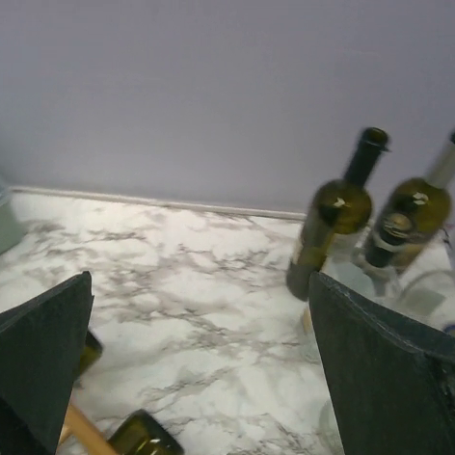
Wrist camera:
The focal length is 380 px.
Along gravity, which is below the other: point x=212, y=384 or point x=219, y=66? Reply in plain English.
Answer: The one that's lower is point x=212, y=384.
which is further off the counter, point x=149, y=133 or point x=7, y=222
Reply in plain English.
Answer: Of point x=149, y=133 and point x=7, y=222, point x=149, y=133 is higher.
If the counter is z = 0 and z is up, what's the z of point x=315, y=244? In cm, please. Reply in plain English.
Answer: Relative to the counter, the height of point x=315, y=244 is 14.0 cm.
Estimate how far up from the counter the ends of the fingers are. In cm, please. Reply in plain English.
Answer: The tool tip's height over the counter is 39.6 cm.
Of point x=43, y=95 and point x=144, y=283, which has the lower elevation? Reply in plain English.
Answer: The one that's lower is point x=144, y=283.
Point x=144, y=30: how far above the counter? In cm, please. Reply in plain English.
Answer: Measured up from the counter, point x=144, y=30 is at 30.2 cm.
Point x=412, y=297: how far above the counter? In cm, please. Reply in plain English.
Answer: Relative to the counter, the height of point x=412, y=297 is 12.4 cm.
